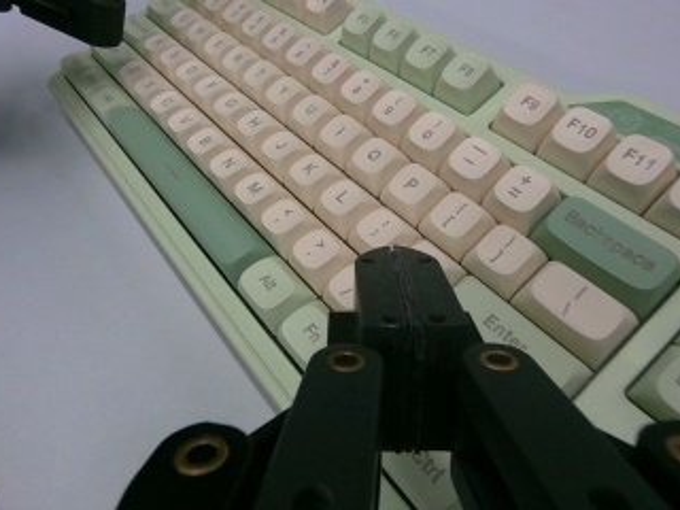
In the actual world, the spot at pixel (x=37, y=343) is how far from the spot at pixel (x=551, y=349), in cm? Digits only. 19.2
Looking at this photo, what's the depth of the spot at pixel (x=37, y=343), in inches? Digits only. 7.5
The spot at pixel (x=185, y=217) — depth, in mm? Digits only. 172
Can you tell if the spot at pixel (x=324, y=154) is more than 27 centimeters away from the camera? No
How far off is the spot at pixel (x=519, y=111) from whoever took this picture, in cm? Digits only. 15.0
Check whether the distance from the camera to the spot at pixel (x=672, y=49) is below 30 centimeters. Yes
